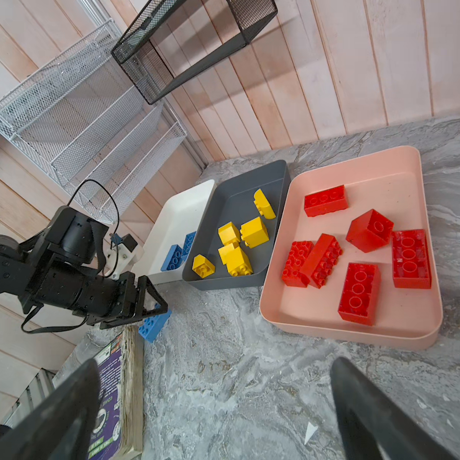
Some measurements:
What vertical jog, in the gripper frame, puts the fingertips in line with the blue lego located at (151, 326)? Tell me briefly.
Shift 28.3cm down.
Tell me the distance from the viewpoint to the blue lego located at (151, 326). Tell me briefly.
Around 47.6cm.
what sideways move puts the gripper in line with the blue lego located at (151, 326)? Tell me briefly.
11.1cm to the left, more or less.
